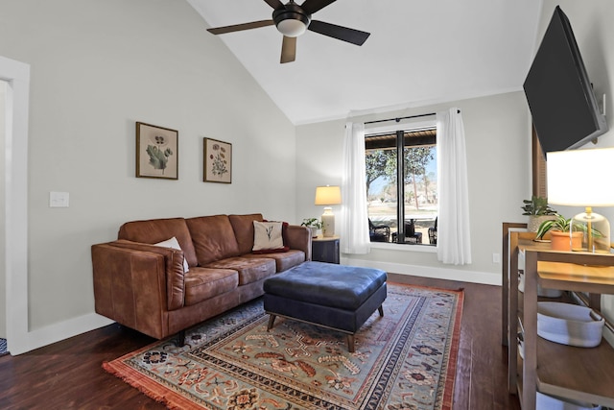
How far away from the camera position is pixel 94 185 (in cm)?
260

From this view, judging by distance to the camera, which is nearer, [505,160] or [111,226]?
[111,226]

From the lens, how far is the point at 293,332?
245 cm

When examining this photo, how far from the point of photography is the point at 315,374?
6.09ft

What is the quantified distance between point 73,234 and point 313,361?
2.16 meters

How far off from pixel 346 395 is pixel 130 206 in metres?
2.50

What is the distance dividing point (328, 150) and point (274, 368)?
3.68 m

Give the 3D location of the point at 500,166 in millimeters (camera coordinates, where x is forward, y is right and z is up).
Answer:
(3785, 2432, 483)

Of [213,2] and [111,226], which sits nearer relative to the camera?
[111,226]

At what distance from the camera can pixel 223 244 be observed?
3.43 metres

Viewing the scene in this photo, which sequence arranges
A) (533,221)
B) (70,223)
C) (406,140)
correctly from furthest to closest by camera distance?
(406,140), (70,223), (533,221)

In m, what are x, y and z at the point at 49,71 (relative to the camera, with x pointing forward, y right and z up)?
(2.33, -1.99, 1.03)

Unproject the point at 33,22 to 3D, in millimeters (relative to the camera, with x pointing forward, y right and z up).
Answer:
(2248, -2046, 1362)

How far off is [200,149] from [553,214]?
3419 mm

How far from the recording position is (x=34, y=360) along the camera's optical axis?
205cm

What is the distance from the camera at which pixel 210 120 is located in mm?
3727

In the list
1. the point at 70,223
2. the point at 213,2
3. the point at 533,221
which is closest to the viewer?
the point at 533,221

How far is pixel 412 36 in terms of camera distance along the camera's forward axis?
130 inches

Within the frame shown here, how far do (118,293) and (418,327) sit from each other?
244 centimetres

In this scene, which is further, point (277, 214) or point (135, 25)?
point (277, 214)

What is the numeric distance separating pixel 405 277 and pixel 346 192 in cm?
152

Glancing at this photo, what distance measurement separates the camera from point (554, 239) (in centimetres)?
139

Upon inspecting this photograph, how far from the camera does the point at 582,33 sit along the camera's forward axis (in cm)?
186
